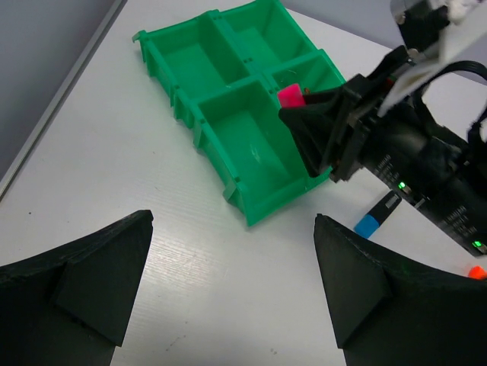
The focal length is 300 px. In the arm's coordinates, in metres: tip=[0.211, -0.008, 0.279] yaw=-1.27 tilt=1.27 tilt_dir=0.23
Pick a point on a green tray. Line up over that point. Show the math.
Green tray: at (222, 64)
Going straight down, the gripper lands at: (194, 273)
Gap right in the picture ≈ 0.019 m
Gap up in the picture ≈ 0.325 m
Picture right, in the arm's axes = (cos(yaw), sin(yaw)) = (cos(-1.27), sin(-1.27)) = (0.296, -0.955)
Picture up, in the arm's axes = (-sin(yaw), cos(yaw)) = (0.955, 0.296)
Move = gap right * picture right + gap up * picture up = 0.019 * (0.296, -0.955) + 0.325 * (0.955, 0.296) = (0.316, 0.078) m
New position = tip + move = (0.211, -0.008) + (0.316, 0.078) = (0.527, 0.070) m
Distance to move = sqrt(0.316^2 + 0.078^2) = 0.325 m
Lined up before the move (within 0.02 m)? 0.325 >= 0.02, so no
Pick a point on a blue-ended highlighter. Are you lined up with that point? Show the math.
Blue-ended highlighter: at (374, 219)
Going straight down, the gripper lands at: (194, 273)
Gap right in the picture ≈ 0.269 m
Gap up in the picture ≈ 0.086 m
Picture right, in the arm's axes = (cos(yaw), sin(yaw)) = (cos(-1.27), sin(-1.27)) = (0.296, -0.955)
Picture up, in the arm's axes = (-sin(yaw), cos(yaw)) = (0.955, 0.296)
Move = gap right * picture right + gap up * picture up = 0.269 * (0.296, -0.955) + 0.086 * (0.955, 0.296) = (0.162, -0.231) m
New position = tip + move = (0.211, -0.008) + (0.162, -0.231) = (0.373, -0.239) m
Distance to move = sqrt(0.162^2 + (-0.231)^2) = 0.282 m
Lined up (within 0.02 m)? 0.282 >= 0.02, so no
